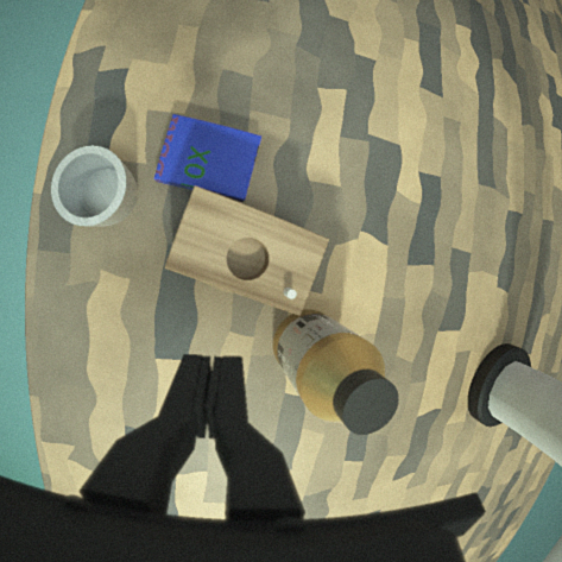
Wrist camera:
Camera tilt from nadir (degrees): 15
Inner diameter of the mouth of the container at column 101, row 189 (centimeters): 3.7
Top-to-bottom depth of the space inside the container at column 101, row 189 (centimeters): 4.0
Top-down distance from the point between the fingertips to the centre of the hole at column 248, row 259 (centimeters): 3.5
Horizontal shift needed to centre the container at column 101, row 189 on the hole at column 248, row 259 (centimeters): 9.7
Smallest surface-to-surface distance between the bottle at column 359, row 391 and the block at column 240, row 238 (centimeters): 1.8
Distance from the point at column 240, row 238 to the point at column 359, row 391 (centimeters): 9.3
